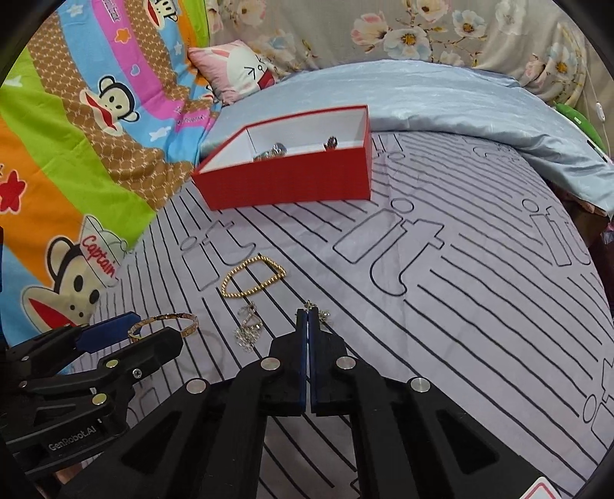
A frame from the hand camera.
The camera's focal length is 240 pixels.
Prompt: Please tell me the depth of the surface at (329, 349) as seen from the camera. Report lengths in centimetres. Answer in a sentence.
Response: Judging by eye, the surface at (329, 349) is 9.0 cm from the camera.

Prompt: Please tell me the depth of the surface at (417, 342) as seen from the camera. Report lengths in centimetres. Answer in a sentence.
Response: Judging by eye, the surface at (417, 342) is 14.8 cm from the camera.

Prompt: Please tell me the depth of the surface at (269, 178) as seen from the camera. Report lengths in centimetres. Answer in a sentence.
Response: Judging by eye, the surface at (269, 178) is 26.0 cm from the camera.

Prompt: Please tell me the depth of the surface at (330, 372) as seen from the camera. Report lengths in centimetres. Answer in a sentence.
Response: Judging by eye, the surface at (330, 372) is 7.7 cm from the camera.

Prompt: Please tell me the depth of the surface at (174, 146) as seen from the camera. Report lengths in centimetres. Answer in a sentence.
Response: Judging by eye, the surface at (174, 146) is 48.3 cm from the camera.

